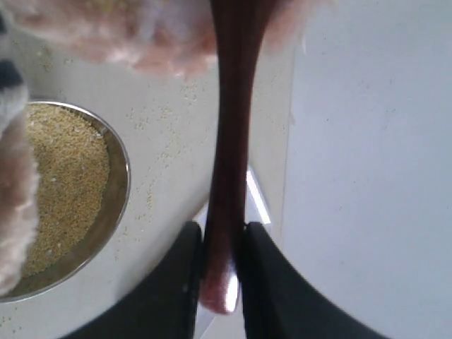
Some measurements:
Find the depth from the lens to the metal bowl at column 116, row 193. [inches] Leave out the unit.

11.3

